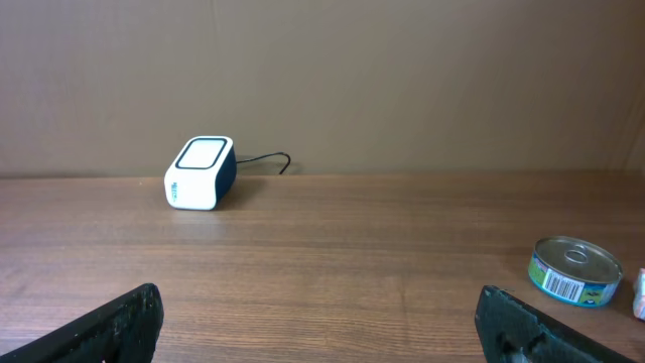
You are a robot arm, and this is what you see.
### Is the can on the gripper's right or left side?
Right

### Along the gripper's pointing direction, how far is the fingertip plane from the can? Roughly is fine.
0.19 metres

